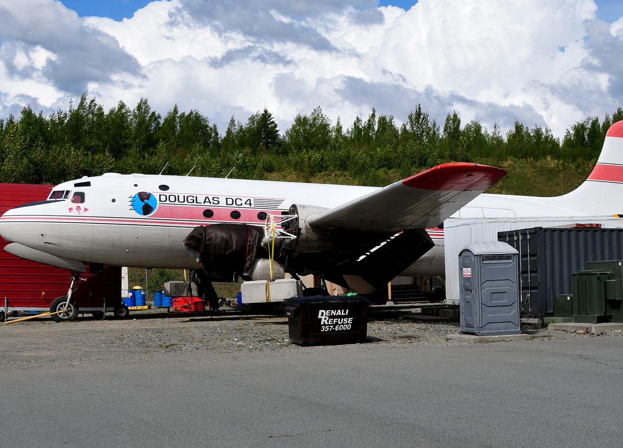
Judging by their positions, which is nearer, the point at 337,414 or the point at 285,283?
the point at 337,414

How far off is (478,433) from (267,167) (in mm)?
49856

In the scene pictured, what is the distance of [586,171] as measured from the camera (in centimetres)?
5706

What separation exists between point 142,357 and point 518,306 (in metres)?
7.40

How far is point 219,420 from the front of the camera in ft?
19.1

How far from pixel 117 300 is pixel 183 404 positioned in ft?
54.1

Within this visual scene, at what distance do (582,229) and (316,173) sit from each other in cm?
3868

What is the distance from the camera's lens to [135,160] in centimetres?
5096

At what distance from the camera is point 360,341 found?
1281 cm

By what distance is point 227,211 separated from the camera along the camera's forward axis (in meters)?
18.7

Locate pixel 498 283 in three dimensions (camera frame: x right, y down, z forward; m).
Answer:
(3.80, 1.21, 12.90)

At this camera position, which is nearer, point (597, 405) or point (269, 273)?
point (597, 405)

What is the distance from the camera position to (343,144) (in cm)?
6016

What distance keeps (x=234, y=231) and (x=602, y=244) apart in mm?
9849

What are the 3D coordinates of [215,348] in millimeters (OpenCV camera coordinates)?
(-1817, 2351, 12204)

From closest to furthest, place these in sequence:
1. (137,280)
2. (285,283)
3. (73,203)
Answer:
1. (285,283)
2. (73,203)
3. (137,280)

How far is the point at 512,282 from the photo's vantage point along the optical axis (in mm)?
13029

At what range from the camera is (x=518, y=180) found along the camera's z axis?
55.9 m

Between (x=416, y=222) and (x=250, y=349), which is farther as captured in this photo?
(x=416, y=222)

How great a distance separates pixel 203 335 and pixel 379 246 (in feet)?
21.9

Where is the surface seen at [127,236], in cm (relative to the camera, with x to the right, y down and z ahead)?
(-518, 35, 1828)

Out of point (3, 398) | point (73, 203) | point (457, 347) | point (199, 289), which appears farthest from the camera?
point (199, 289)

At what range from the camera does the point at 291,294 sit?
49.0ft
